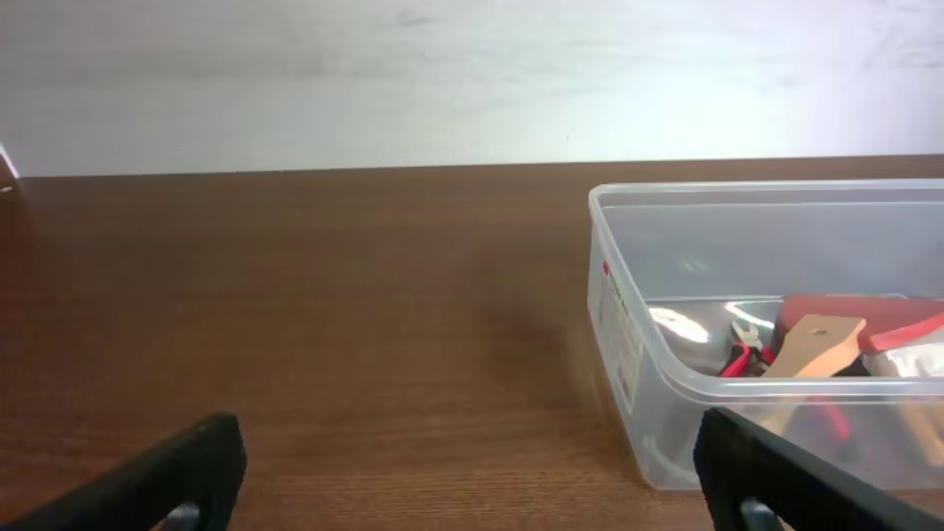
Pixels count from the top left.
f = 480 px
To be level with the container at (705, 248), the gripper must still advance 26.0 centimetres.
I need to move sideways to line up with the container, and the move is 17.6 centimetres right.
